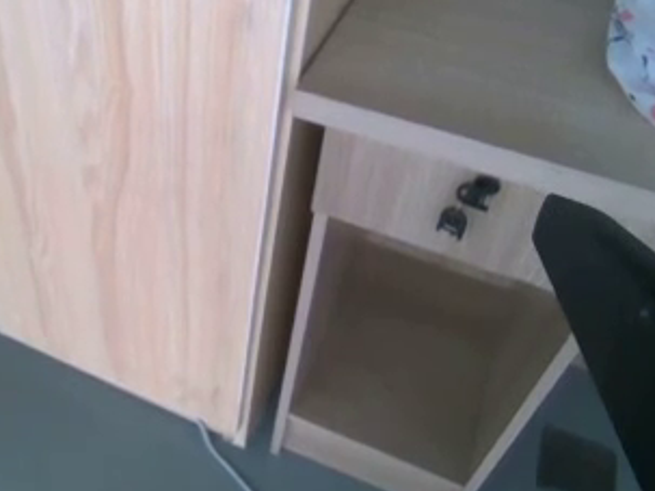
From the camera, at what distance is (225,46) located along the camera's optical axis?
586 mm

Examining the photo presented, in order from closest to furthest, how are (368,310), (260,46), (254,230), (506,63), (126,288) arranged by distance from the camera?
1. (260,46)
2. (506,63)
3. (254,230)
4. (126,288)
5. (368,310)

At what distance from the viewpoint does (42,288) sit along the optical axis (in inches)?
36.02

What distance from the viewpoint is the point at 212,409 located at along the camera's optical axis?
0.98 meters

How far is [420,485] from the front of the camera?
1018mm

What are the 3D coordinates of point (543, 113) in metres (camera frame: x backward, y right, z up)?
(-0.618, 0.171, 0.106)

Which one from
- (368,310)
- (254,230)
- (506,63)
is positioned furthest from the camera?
(368,310)

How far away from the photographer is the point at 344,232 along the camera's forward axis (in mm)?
819

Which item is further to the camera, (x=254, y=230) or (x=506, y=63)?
(x=254, y=230)

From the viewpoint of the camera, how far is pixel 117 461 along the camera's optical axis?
3.336 feet

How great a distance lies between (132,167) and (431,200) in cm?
29.7

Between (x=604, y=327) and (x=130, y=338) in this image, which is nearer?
(x=604, y=327)

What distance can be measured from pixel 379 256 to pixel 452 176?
1.947ft

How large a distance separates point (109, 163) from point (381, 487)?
0.64 m

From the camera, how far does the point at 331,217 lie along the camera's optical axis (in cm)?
72.7

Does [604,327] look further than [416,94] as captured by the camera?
No

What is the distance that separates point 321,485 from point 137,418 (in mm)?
295

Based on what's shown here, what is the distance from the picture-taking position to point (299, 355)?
2.913 ft

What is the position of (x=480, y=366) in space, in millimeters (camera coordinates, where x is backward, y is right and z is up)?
(-1103, 220, -181)

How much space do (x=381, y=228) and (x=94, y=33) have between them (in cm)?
31.8

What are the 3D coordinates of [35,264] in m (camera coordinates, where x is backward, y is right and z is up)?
(-0.885, -0.383, -0.027)

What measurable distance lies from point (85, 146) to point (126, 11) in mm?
174

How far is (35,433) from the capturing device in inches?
39.95
